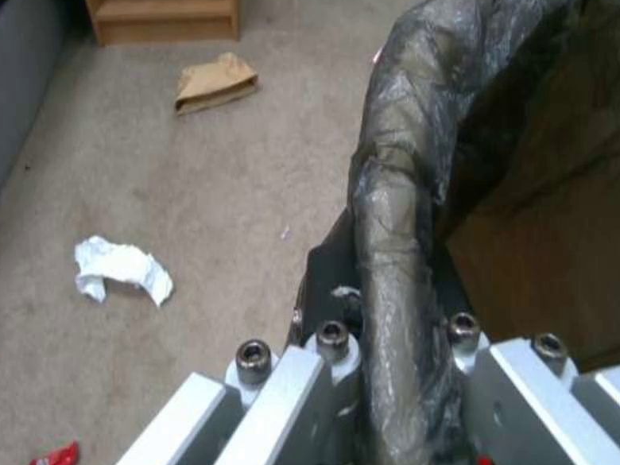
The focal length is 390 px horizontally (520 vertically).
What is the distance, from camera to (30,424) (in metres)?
0.515

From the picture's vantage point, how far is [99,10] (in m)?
1.085

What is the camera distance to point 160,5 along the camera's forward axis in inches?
43.61

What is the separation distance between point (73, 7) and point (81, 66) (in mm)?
219

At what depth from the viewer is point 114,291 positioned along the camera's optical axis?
63.4 cm

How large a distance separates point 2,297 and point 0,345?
0.242 ft

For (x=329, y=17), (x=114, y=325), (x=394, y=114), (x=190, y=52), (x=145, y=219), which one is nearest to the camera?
(x=394, y=114)

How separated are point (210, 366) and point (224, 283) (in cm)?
11.8

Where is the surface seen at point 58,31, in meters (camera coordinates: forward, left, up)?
(1.057, 0.667, 0.400)

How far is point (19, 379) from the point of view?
549mm

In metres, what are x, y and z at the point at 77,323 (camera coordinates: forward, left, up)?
(0.602, 0.354, -0.105)

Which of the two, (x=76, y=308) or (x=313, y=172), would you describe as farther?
(x=313, y=172)

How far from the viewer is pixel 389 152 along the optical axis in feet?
0.394

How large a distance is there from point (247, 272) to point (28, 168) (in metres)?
0.517

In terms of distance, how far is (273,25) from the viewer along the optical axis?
1187 millimetres

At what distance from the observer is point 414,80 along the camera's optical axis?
12.9 cm

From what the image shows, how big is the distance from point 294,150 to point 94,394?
498 millimetres

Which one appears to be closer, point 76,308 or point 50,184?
point 76,308

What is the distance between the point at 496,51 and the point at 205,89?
0.846 metres

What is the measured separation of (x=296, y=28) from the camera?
3.856ft

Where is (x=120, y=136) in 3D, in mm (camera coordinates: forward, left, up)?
(871, 415, 158)

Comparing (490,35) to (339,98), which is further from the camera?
(339,98)

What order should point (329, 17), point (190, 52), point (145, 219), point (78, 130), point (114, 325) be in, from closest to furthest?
1. point (114, 325)
2. point (145, 219)
3. point (78, 130)
4. point (190, 52)
5. point (329, 17)
